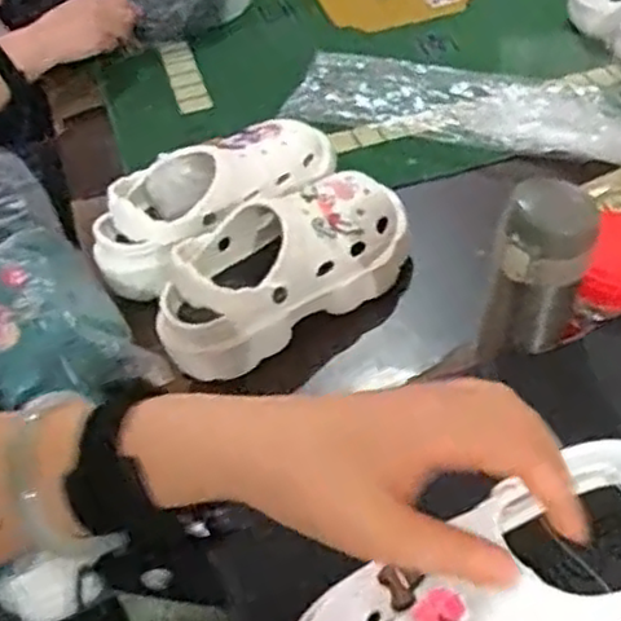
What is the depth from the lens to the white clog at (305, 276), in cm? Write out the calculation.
Edge pixels: (159, 339), (401, 200)
True size across the view: about 25.6 cm
Size in pixels = sqrt((401 - 159)^2 + (339 - 200)^2) = 279 px
Focal length: about 830 px
Distance = focal length * true size / size in pixels = 830 * 25.6 / 279 = 76.2 cm
